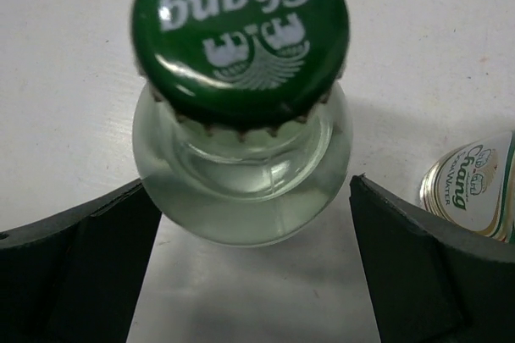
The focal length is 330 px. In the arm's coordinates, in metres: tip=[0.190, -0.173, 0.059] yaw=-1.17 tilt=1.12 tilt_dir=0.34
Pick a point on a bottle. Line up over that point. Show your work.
Bottle: pixel (483, 186)
Spot straight below the gripper: (256, 181)
Gap right in the picture ≈ 0.096 m
Gap up in the picture ≈ -0.002 m
Picture right, in the arm's axes = (cos(yaw), sin(yaw)) = (cos(-1.17), sin(-1.17)) = (0.390, -0.921)
Picture up, in the arm's axes = (-sin(yaw), cos(yaw)) = (0.921, 0.390)
Move = gap right * picture right + gap up * picture up = 0.096 * (0.390, -0.921) + (-0.002) * (0.921, 0.390) = (0.036, -0.089) m
Goal = tip + move = (0.190, -0.173) + (0.036, -0.089) = (0.226, -0.262) m
Length of the move = sqrt(0.036^2 + (-0.089)^2) = 0.096 m
Lined up to begin with (within 0.02 m)? 0.096 >= 0.02, so no
